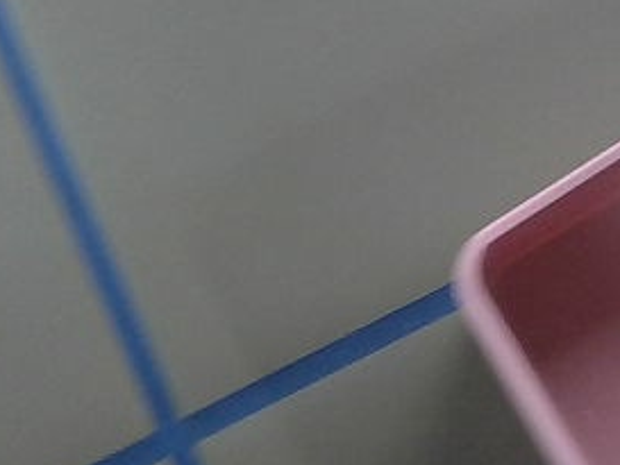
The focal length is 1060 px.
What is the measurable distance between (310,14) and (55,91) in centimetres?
10.0

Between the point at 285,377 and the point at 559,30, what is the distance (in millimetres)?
162

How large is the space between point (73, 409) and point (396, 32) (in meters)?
0.181

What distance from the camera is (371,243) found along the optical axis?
386mm

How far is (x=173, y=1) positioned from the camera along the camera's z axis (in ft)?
1.315

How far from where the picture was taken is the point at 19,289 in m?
0.403

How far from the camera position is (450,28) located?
387 mm

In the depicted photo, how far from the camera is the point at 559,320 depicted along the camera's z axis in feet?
1.209

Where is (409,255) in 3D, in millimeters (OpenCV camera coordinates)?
(36, 8, 384)

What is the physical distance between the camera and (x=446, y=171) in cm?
38.4

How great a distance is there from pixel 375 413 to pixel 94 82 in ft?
0.529

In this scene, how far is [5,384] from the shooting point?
0.400m

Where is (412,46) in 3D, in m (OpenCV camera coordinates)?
(0.038, -0.069, 0.389)

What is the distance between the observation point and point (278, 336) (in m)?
0.388

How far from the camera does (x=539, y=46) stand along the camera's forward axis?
0.383 meters

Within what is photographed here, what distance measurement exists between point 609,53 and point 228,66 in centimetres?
14.2

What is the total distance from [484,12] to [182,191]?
0.131 meters

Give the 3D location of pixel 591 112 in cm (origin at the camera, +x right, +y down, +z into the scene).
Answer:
(10.3, -4.4, 37.9)
